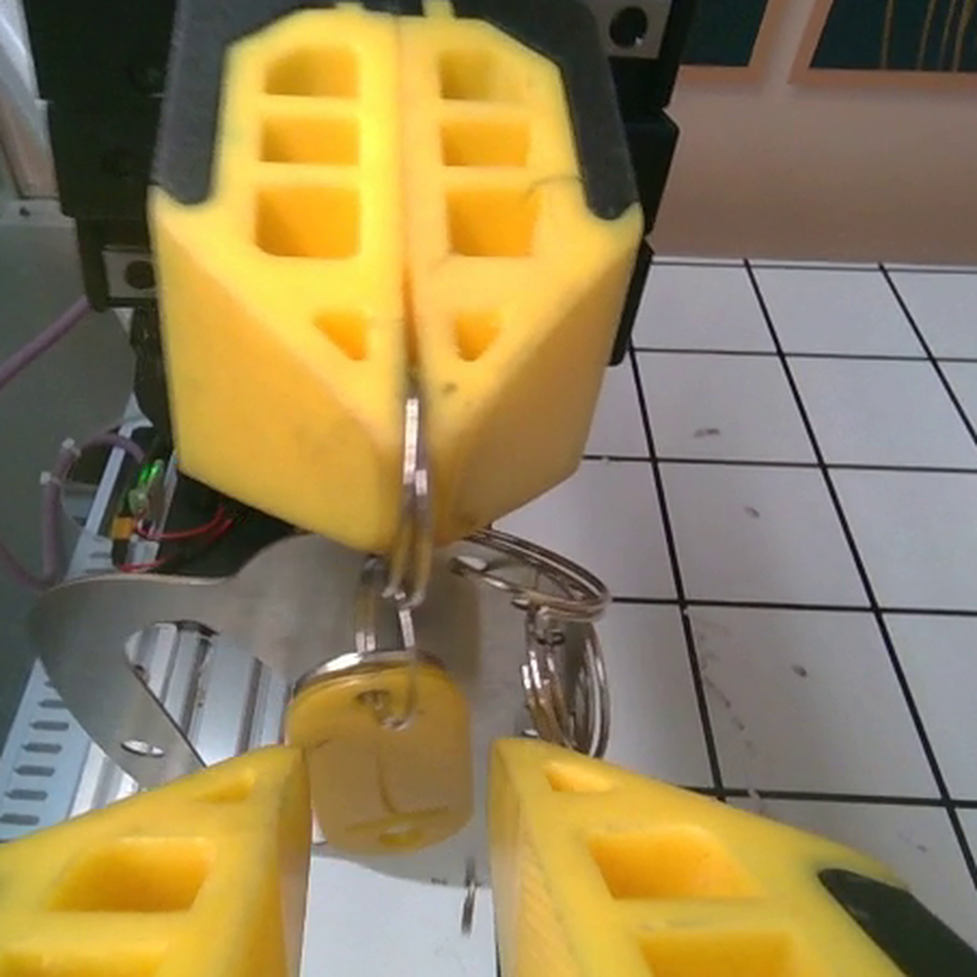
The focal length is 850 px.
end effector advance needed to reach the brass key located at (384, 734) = 1.0 cm
